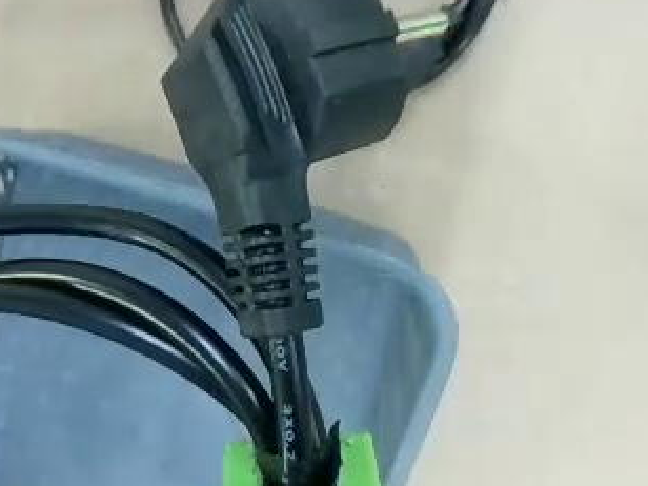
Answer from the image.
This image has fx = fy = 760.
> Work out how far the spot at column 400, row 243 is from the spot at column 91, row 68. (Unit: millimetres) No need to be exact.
166 millimeters
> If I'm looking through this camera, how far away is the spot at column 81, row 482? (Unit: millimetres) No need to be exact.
379 millimeters
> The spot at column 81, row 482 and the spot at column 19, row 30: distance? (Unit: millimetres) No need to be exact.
239 millimeters
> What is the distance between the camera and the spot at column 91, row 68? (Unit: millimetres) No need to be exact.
348 millimeters
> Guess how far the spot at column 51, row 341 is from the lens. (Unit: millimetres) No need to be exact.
368 millimeters
